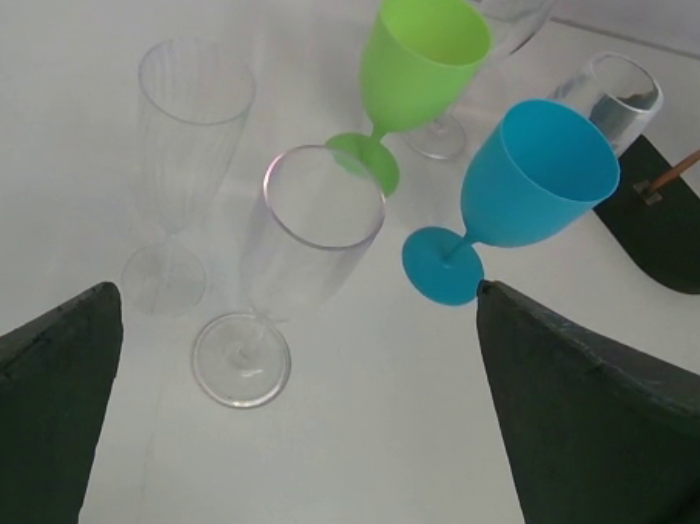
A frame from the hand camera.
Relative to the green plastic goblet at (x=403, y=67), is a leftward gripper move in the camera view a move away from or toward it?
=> away from
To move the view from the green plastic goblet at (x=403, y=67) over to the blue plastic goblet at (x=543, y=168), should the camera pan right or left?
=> right
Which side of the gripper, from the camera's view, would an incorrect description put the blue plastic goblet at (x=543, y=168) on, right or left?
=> left
